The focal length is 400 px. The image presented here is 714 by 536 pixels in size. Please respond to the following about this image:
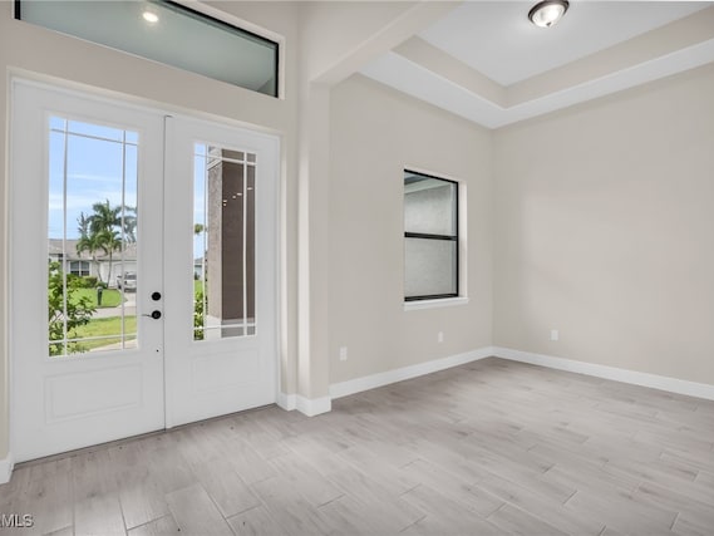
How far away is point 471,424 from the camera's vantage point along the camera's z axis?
311 centimetres

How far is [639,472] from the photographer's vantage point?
2423 millimetres

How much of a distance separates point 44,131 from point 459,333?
439 cm

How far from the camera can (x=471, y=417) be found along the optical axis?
3.26 metres

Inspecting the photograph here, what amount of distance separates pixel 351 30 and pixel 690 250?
3.67 meters

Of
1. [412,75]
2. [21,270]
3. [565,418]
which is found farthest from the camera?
[412,75]

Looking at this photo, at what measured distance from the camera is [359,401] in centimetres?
361

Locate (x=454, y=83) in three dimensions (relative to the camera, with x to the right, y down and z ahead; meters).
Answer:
(0.98, -1.86, 4.04)

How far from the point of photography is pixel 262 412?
326 cm

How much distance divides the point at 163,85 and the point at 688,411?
15.9 ft

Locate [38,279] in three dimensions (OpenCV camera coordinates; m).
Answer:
(-1.94, 0.07, 2.38)

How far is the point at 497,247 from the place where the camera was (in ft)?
17.6

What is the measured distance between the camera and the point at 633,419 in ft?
10.6

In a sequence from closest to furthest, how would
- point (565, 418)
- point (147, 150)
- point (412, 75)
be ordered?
point (147, 150), point (565, 418), point (412, 75)

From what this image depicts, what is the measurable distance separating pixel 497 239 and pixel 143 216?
14.0ft

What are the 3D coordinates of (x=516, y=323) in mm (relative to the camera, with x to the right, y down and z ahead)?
(2032, 705, 5141)

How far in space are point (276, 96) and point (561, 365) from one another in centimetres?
423

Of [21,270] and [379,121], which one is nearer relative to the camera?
[21,270]

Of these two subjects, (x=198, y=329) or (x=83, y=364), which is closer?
(x=83, y=364)

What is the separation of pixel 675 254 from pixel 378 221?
114 inches

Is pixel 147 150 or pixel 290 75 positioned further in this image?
pixel 290 75

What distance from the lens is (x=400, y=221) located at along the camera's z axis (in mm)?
4239

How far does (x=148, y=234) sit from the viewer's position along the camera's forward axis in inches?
109
